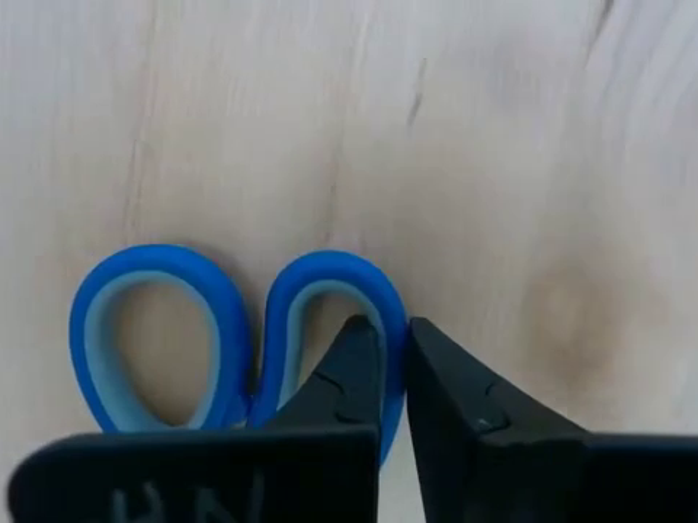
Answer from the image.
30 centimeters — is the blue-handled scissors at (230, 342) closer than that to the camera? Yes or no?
Yes.
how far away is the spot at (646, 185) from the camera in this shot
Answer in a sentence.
The distance between the lens and the spot at (646, 185) is 10.7 centimeters.
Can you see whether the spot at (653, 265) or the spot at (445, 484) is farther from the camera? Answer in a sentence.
In this photo, of the spot at (653, 265) and the spot at (445, 484), the more distant one is the spot at (653, 265).
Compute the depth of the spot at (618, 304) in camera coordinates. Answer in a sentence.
From the lens, the spot at (618, 304) is about 11.0 centimeters away.
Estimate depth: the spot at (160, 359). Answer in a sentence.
The camera's distance to the spot at (160, 359) comes out to 11.0 centimeters.
